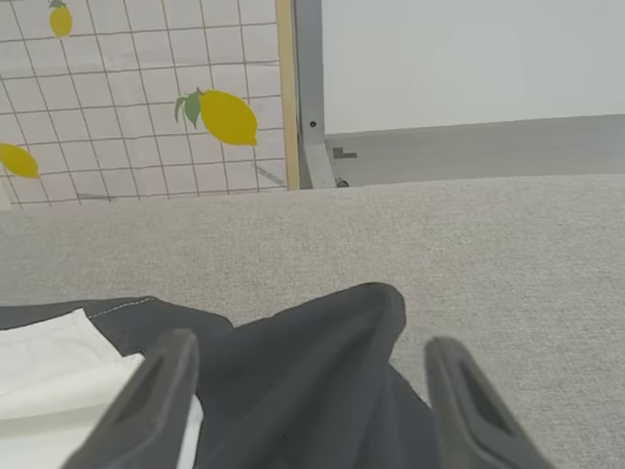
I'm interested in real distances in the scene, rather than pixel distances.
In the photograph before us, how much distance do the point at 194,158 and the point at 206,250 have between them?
1.832ft

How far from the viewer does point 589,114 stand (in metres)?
1.06

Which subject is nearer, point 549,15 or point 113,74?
point 113,74

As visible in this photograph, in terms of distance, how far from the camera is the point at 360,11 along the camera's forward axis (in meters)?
0.93

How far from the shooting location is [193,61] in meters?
0.79

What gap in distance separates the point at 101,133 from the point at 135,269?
0.58 meters

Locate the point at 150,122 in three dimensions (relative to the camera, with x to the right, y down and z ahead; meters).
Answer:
(-0.231, -0.158, 0.837)

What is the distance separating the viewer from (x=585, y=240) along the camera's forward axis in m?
0.35

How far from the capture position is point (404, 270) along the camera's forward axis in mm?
323

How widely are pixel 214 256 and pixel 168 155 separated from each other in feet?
1.87

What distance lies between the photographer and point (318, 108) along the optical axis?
986 mm

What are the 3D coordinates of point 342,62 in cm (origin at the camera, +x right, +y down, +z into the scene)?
(4.8, -27.6, 97.7)

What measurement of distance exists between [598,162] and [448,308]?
91.0cm

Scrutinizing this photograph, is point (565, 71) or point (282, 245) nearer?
point (282, 245)

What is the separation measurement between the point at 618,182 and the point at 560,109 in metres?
0.69

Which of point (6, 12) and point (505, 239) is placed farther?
point (6, 12)

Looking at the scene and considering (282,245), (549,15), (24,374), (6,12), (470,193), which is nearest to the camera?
(24,374)

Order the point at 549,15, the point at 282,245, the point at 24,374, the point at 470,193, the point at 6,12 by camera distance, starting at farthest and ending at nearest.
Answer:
the point at 549,15 > the point at 6,12 > the point at 470,193 > the point at 282,245 > the point at 24,374

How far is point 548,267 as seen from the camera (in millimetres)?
329

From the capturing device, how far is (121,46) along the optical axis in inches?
30.43

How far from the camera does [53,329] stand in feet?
0.88

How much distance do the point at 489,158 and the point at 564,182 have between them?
0.71 meters

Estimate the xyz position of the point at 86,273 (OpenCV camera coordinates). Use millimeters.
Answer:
(-128, 22, 322)
